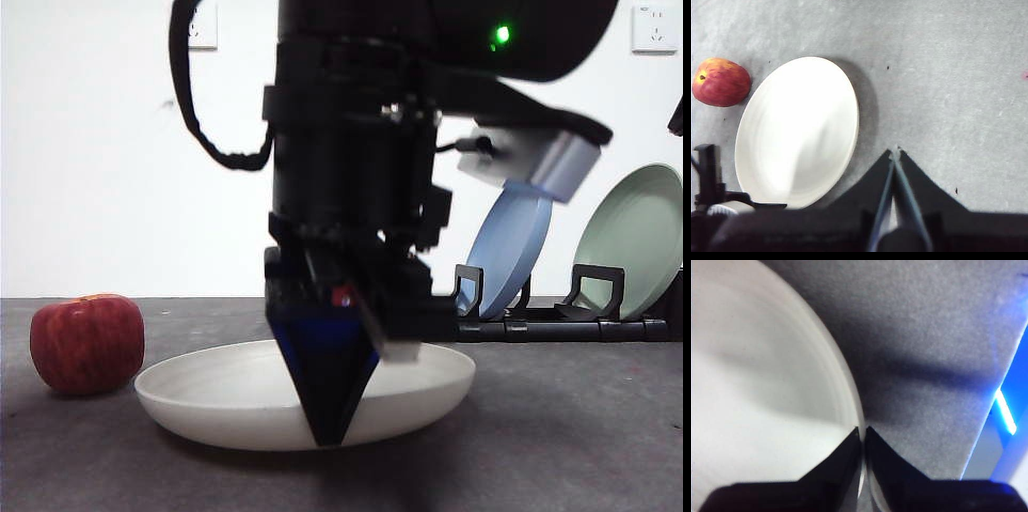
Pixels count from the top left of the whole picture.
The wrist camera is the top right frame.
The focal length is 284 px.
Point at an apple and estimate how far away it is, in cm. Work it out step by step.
Position in the image: (719, 81)
Endpoints: (714, 106), (729, 60)
Size in the image = √((729 - 714)² + (106 - 60)²) = 48 px
True size ≈ 7.0 cm
Distance from the camera = focal length × true size / size in the image = 284 × 7.0 / 48 = 41.4 cm
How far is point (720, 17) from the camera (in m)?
0.541
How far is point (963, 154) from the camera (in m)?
0.291
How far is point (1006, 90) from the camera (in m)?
0.288
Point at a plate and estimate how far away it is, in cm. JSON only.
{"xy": [799, 129], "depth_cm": 39.2}
